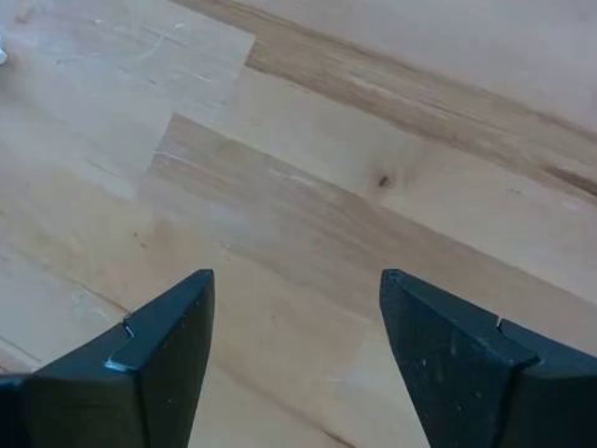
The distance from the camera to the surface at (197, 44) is 17.3 cm.
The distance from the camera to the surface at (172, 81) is 17.4 cm.
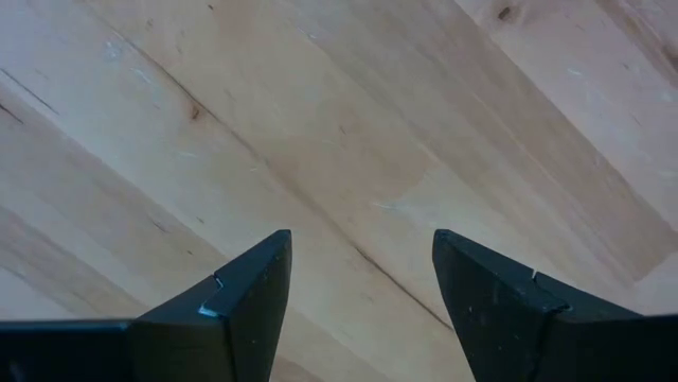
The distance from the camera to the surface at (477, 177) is 13.9 cm.
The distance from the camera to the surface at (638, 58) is 12.7 cm.
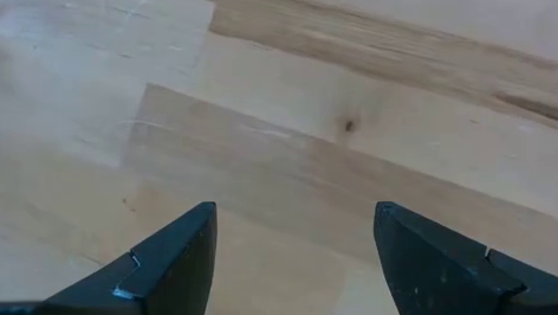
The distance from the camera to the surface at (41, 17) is 18.4 cm.
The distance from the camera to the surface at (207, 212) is 9.7 cm.
